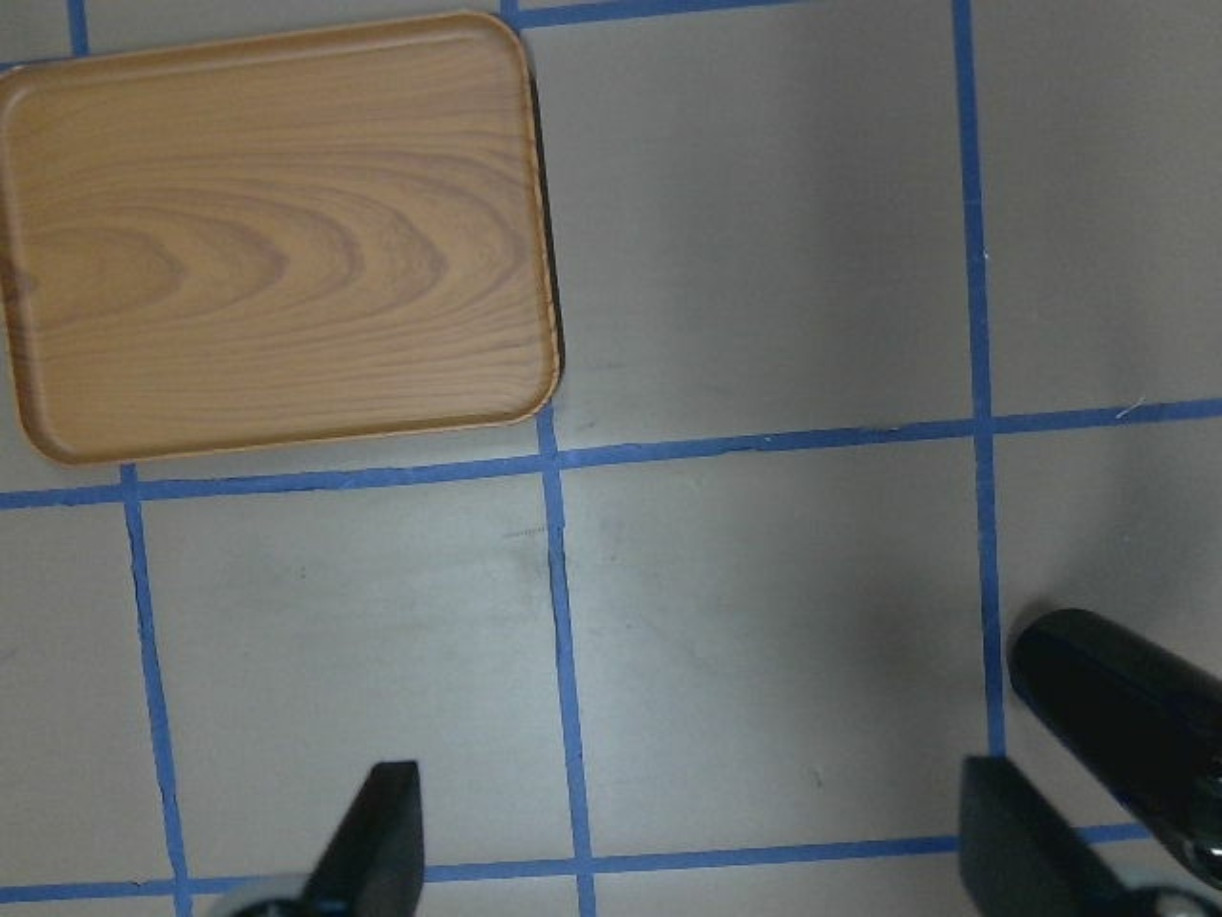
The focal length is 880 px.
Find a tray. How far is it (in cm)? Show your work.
Pixel: (273, 239)
Endpoints: (250, 41), (292, 442)
Apparent span = sqrt((292 - 250)^2 + (442 - 41)^2) = 403 px
Actual span ≈ 22.1 cm
Distance = focal length * actual span / apparent span = 880 * 22.1 / 403 = 48.3 cm
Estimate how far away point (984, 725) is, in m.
0.50
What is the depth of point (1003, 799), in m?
0.13
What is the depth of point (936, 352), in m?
0.49
